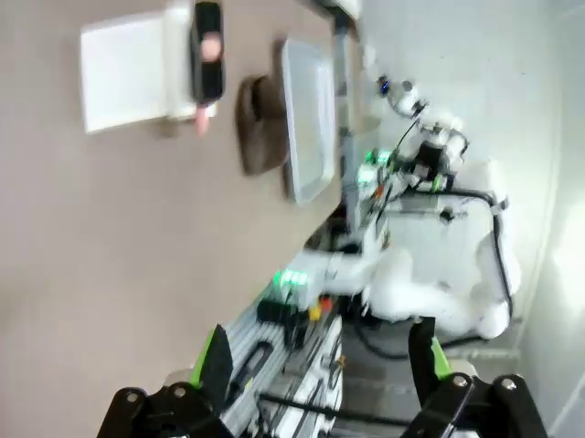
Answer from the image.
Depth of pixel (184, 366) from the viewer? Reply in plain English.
Its depth is about 42.7 cm.

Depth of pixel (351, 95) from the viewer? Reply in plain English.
Its depth is about 185.1 cm.

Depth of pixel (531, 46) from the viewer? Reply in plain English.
Its depth is about 250.1 cm.

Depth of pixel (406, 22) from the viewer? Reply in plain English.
Its depth is about 296.2 cm.

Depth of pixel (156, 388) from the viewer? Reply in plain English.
Its depth is about 37.1 cm.

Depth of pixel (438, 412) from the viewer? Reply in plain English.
Its depth is about 7.4 cm.

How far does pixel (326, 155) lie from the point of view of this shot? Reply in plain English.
92.1 cm.

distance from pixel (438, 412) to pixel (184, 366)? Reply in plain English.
That's roughly 43.2 cm.

